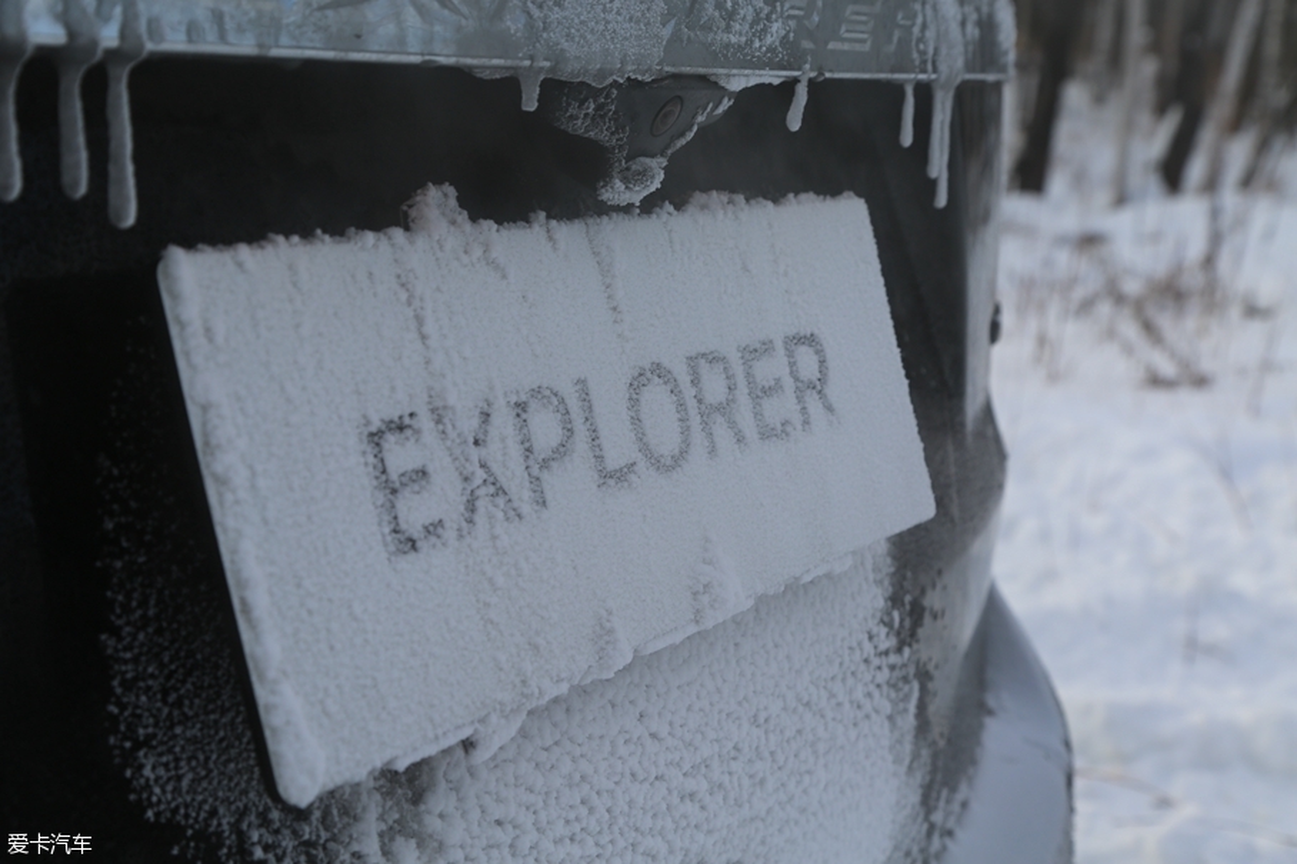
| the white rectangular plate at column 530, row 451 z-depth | 521 millimetres |
